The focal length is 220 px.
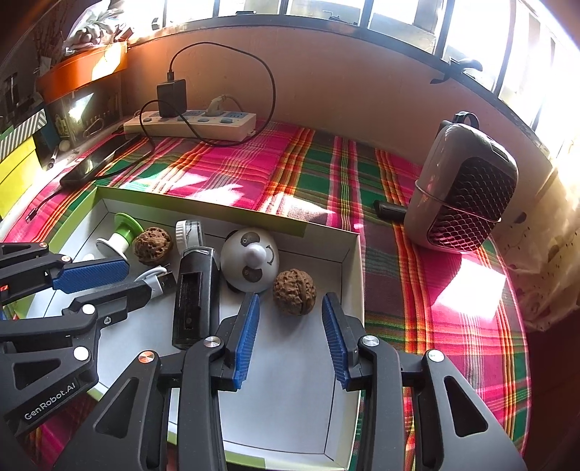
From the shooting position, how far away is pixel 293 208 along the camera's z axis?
21.2cm

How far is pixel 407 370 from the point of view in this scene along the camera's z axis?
6.3 cm

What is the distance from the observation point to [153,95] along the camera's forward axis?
36.7 centimetres

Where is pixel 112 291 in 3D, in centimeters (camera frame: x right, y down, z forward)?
(-9.5, 2.6, 9.1)

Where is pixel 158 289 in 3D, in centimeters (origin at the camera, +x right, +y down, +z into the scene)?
(-8.8, 3.2, 13.1)

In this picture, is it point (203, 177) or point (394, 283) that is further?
point (203, 177)

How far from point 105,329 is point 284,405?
0.131 m

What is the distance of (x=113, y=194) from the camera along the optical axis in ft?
0.513

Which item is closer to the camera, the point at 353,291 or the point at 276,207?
the point at 353,291

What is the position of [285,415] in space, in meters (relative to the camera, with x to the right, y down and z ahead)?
(-0.002, 0.099, 0.100)

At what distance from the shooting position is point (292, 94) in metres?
0.341

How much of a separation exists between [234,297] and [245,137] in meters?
0.262

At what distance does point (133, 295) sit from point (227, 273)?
0.065 meters

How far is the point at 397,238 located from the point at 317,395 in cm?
16.9

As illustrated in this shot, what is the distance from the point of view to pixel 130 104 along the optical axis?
380mm

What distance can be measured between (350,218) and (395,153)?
0.826 feet

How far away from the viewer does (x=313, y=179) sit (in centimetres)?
25.9

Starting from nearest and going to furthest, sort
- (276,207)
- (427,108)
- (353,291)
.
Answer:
(353,291) < (276,207) < (427,108)

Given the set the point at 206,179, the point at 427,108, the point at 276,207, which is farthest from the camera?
the point at 427,108

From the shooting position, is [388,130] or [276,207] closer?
[276,207]

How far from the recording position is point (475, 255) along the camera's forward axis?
21.6cm

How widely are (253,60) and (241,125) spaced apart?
164 mm

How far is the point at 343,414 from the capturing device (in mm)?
89
